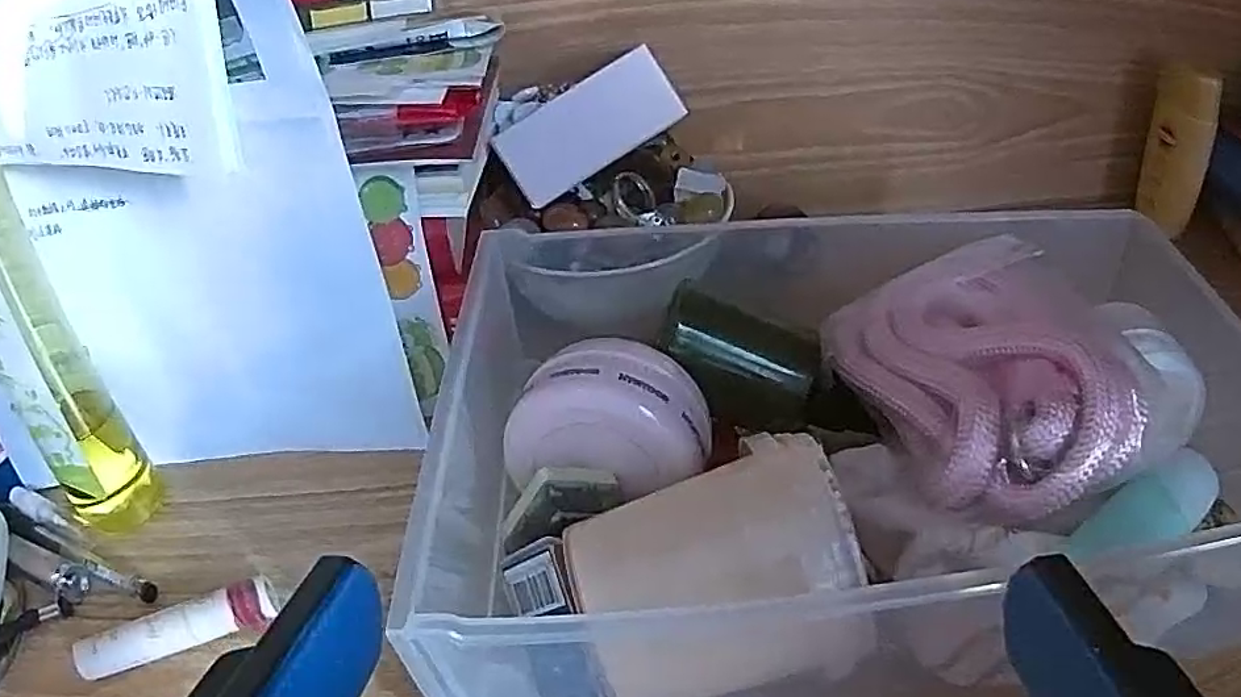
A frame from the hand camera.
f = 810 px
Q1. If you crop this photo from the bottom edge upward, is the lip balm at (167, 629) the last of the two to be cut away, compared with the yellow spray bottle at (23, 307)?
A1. no

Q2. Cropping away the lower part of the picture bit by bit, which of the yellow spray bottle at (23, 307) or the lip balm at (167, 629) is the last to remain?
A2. the yellow spray bottle

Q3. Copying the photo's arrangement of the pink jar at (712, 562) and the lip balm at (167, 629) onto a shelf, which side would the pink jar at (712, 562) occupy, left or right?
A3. right

